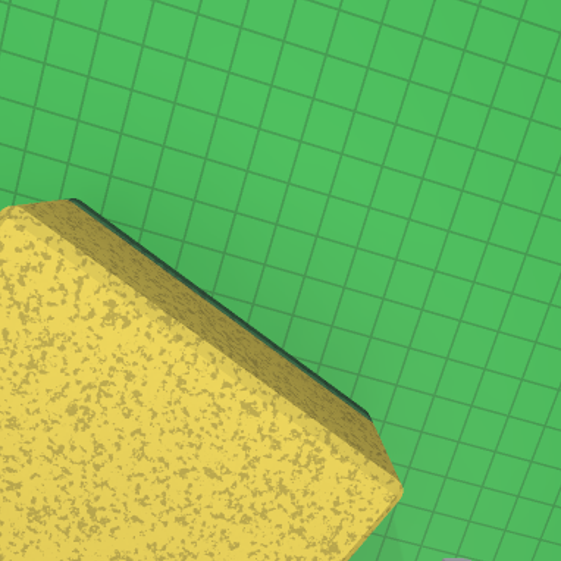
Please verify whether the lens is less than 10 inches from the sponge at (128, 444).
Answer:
Yes.
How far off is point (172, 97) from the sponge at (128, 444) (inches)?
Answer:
2.9 inches.
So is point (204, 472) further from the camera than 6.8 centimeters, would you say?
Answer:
Yes.
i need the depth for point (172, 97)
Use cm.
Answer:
13.4 centimeters.
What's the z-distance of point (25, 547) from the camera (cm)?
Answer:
11.1 centimeters.
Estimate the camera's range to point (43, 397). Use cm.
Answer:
10.6 centimeters.
